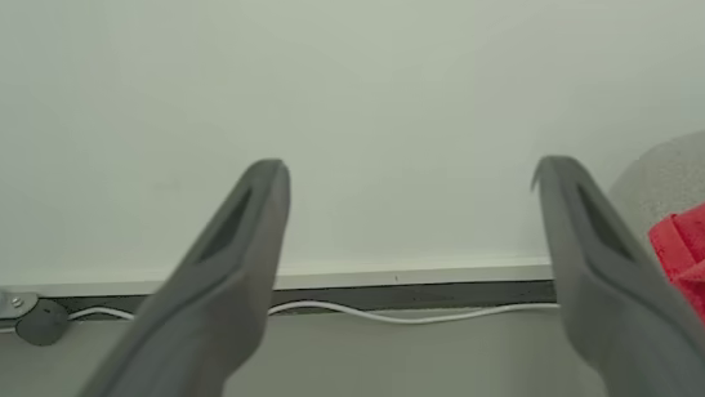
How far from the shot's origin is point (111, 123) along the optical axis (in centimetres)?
68.0

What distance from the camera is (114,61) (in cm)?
63.4

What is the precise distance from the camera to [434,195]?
2.221 feet

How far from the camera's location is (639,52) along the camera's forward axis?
1.794 ft

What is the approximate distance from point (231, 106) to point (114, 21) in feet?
0.447

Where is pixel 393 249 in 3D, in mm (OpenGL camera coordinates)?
(48, -56, -729)

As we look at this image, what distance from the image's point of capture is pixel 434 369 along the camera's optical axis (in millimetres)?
691

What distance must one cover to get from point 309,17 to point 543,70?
22.1 centimetres

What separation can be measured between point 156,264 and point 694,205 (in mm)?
609

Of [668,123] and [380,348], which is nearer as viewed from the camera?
[668,123]

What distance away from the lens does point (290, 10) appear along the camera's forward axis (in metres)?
0.573

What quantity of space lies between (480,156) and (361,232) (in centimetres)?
16.5

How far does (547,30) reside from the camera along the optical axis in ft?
1.797

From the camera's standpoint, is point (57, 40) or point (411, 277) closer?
point (57, 40)

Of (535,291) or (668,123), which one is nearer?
(668,123)

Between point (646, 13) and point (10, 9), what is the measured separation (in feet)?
1.941

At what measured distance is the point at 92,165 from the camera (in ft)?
2.350

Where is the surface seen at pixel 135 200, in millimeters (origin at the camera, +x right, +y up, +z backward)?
(-243, -1, -738)

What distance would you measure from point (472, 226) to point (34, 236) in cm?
52.0

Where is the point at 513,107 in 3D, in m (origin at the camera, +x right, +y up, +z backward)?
(0.156, 0.087, -0.601)

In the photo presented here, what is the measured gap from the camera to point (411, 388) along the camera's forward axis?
67.9 cm
